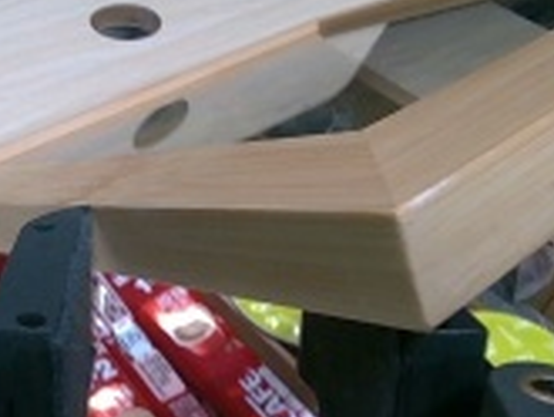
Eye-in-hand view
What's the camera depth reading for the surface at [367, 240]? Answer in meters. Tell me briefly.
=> It's 0.075 m away.
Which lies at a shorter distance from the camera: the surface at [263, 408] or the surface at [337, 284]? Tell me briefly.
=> That's the surface at [337, 284].
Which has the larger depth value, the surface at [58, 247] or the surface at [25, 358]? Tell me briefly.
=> It's the surface at [58, 247].
